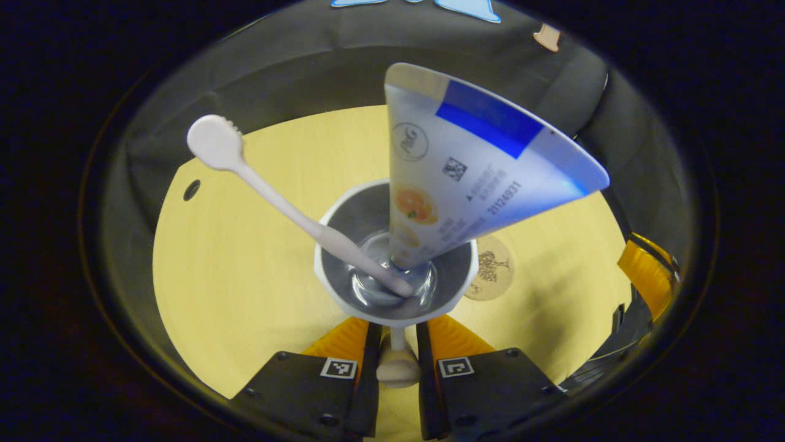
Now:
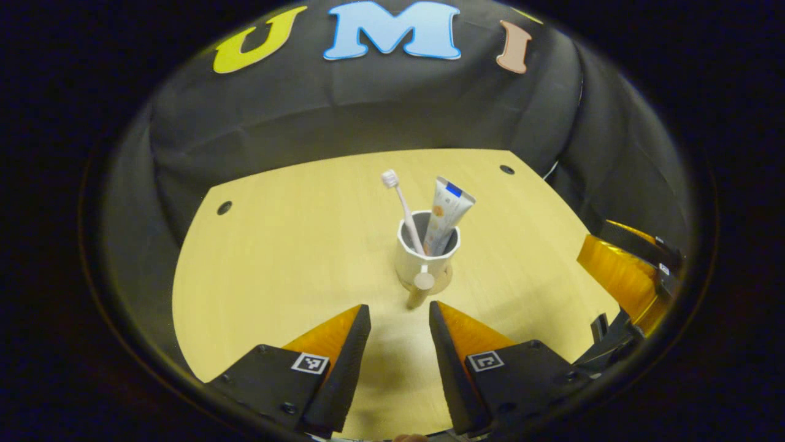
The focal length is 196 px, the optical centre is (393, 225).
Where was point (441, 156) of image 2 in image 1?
hidden
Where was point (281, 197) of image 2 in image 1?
[266, 167]
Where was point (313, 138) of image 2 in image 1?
[306, 88]
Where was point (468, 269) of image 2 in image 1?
[525, 257]
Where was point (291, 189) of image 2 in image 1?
[278, 155]
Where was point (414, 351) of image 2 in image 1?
hidden
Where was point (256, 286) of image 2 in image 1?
[253, 307]
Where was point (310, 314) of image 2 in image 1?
hidden
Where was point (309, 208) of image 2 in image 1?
[309, 179]
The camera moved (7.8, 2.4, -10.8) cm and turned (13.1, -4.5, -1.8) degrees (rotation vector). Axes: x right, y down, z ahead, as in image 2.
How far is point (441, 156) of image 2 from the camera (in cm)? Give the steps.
In image 1: hidden, so can't triangulate
Estimated depth ≈ 54.5 cm
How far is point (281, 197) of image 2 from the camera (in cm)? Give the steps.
In image 1: (266, 167)
Lens distortion: too large to triangulate
Estimated depth ≈ 40.8 cm
